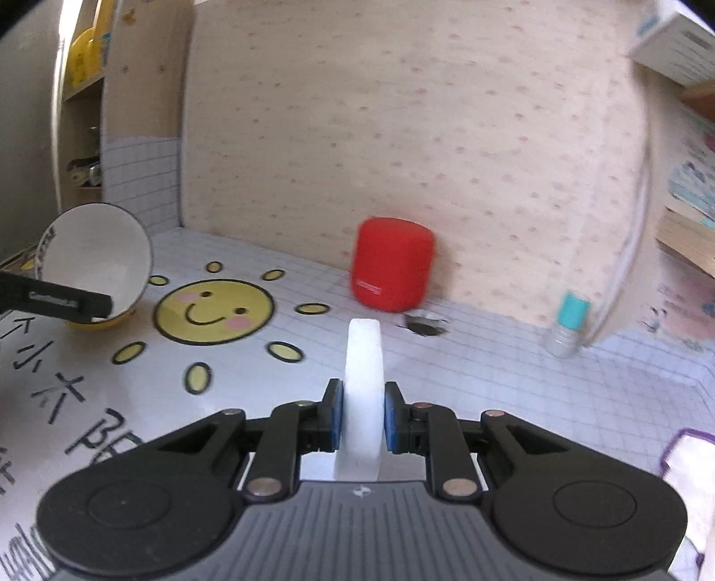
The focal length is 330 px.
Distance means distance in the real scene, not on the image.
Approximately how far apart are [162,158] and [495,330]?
0.514 m

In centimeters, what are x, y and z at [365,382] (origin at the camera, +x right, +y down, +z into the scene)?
(0.2, 2.9, 12.9)

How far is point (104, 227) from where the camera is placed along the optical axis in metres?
0.223

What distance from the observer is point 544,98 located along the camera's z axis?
235 millimetres

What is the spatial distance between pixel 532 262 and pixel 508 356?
109mm

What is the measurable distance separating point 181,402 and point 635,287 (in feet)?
1.376

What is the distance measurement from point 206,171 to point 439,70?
0.351m

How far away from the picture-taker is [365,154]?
1.103ft

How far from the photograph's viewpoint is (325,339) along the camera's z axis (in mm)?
277

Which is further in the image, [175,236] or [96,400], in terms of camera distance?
[175,236]

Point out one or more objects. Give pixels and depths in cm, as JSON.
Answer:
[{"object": "white sponge", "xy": [363, 380], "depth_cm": 13.0}, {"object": "red speaker", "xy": [391, 271], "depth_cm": 30.7}, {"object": "teal cap", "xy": [568, 324], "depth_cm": 28.1}]

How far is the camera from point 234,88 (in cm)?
34.2

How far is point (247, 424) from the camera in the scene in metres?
0.084

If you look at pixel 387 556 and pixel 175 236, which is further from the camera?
pixel 175 236

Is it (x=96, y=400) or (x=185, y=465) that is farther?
(x=96, y=400)

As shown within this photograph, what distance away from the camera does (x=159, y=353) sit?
226 millimetres

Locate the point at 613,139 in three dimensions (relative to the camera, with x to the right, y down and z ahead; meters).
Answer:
(0.247, -0.167, 0.220)

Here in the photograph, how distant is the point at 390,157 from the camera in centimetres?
32.8
